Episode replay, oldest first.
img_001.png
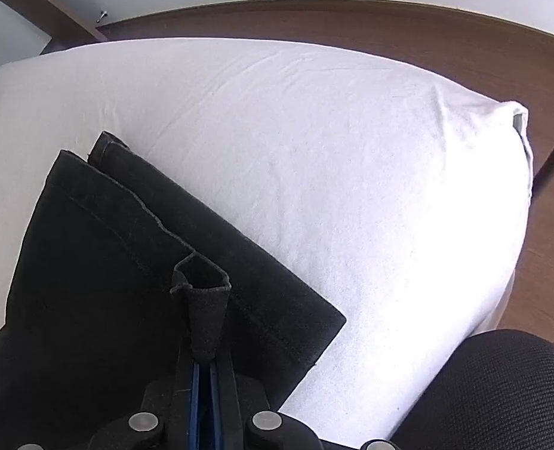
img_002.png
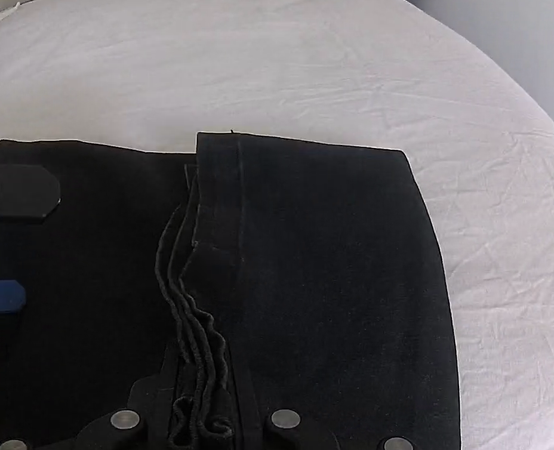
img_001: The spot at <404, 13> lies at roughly 109 centimeters from the camera.
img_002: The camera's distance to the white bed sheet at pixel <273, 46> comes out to 34 centimeters.
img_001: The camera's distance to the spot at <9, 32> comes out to 225 centimeters.
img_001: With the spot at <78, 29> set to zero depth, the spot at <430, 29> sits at -82 centimeters.
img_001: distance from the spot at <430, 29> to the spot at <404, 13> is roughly 11 centimeters
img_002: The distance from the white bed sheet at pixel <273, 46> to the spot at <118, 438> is 35 centimeters.
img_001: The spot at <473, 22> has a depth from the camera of 96 centimeters.
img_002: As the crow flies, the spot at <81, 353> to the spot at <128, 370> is 2 centimeters.
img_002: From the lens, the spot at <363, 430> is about 10 centimeters away.
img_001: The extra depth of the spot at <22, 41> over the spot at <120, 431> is 231 centimeters.
